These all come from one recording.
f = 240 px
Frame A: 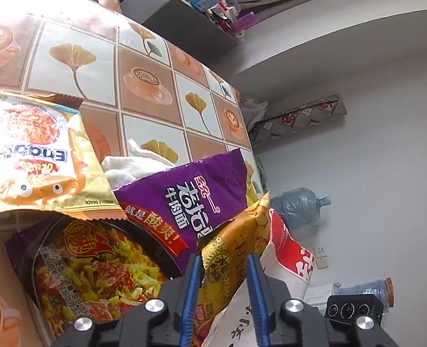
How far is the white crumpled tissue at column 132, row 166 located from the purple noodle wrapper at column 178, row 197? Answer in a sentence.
The white crumpled tissue at column 132, row 166 and the purple noodle wrapper at column 178, row 197 are 4.6 cm apart.
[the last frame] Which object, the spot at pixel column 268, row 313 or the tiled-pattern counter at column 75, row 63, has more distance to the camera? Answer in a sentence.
Comparing the spot at pixel column 268, row 313 with the tiled-pattern counter at column 75, row 63, the object at greater depth is the tiled-pattern counter at column 75, row 63.
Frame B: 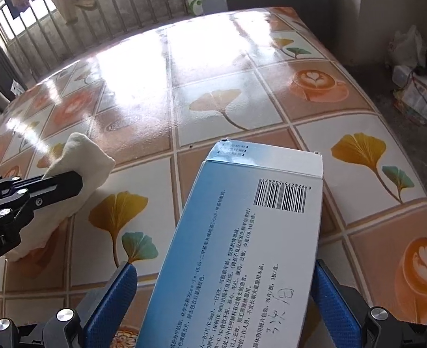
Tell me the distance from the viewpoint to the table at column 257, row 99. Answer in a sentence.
Looking through the camera, the table at column 257, row 99 is about 21.4 cm away.
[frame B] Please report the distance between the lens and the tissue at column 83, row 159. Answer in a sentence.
The tissue at column 83, row 159 lies at roughly 16.1 cm from the camera.
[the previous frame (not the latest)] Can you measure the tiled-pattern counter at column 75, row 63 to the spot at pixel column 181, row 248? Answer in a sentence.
The spot at pixel column 181, row 248 lies at a distance from the tiled-pattern counter at column 75, row 63 of about 19.2 cm.
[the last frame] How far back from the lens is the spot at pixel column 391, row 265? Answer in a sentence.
The spot at pixel column 391, row 265 has a depth from the camera of 11.0 cm.
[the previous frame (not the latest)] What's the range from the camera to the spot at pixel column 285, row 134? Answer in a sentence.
The spot at pixel column 285, row 134 has a depth from the camera of 160.0 cm.
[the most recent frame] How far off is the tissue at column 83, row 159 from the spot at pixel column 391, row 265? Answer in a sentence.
The vector from the spot at pixel column 391, row 265 to the tissue at column 83, row 159 has a length of 22.0 cm.
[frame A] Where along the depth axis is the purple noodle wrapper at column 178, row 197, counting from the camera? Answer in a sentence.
Measured from the camera, the purple noodle wrapper at column 178, row 197 is 16.1 cm away.
